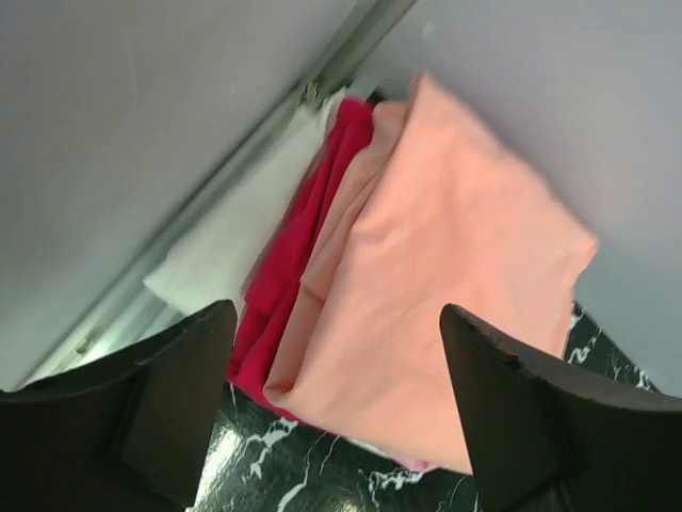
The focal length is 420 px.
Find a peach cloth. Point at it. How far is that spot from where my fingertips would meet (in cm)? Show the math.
Where the fingertips would meet: at (337, 314), depth ≈ 14.9 cm
Peach cloth: at (460, 224), depth ≈ 28.1 cm
Ahead = object depth - fingertip depth = 28.1 - 14.9 = 13.2 cm
Right of the fingertips ≈ 8.2 cm
Down from the fingertips ≈ -4.3 cm
Distance = sqrt(ahead^2 + right^2 + down^2) = sqrt(13.2^2 + 8.2^2 + (-4.3)^2) = 16.1 cm
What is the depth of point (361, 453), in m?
0.36
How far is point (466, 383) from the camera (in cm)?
11.9
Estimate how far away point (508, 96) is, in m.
0.32
